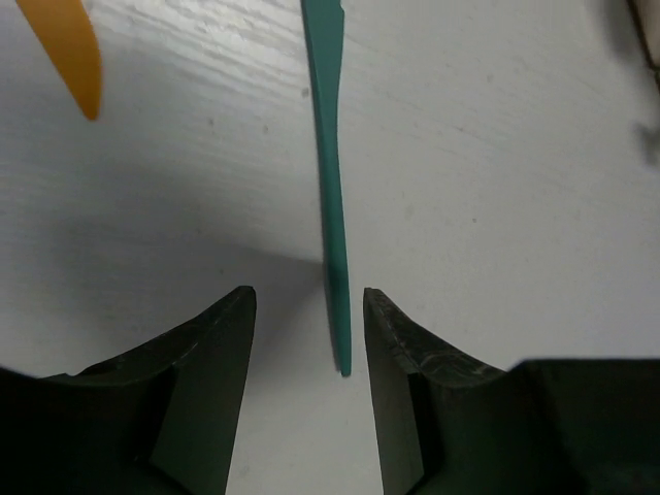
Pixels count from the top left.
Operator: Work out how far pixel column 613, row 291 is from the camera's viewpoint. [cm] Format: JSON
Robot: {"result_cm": 26.9}
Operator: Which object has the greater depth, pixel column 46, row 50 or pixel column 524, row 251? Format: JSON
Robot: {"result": "pixel column 524, row 251"}
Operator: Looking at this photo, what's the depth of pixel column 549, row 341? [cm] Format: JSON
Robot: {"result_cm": 26.3}
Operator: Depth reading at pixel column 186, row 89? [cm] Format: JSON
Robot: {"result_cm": 12.4}
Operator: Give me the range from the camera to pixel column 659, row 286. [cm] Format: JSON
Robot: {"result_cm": 29.0}
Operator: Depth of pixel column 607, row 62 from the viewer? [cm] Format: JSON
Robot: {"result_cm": 18.6}
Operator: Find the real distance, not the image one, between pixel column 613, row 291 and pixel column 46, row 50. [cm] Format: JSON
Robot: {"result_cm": 32.4}
